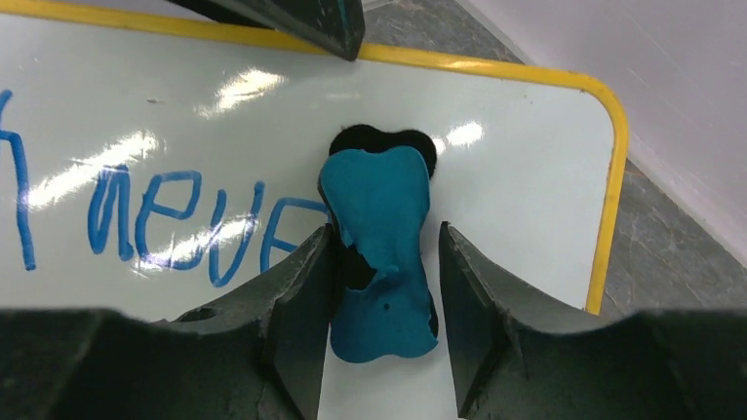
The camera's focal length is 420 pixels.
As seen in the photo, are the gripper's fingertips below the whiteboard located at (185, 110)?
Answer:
Yes.
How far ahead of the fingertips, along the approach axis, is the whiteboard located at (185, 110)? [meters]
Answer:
Approx. 0.027 meters.
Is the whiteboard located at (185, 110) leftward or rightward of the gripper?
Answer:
From what I can see, left.
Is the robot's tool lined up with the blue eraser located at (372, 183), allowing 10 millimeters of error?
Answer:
No
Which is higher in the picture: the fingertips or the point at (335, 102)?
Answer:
The point at (335, 102) is higher in the picture.
